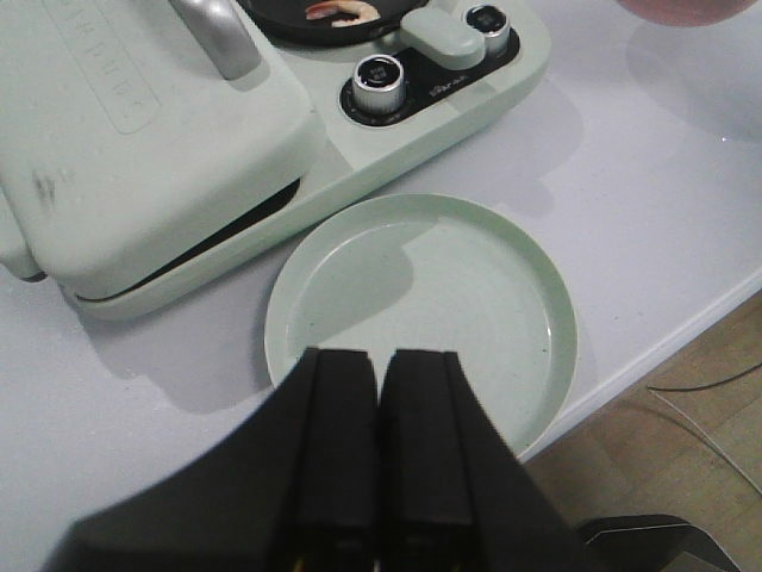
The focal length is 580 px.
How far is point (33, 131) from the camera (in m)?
0.31
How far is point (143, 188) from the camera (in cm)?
29.3
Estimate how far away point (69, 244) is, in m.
0.29
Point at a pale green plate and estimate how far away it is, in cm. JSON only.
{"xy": [406, 271], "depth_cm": 37.8}
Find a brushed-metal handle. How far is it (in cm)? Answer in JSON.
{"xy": [212, 20], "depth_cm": 28.6}
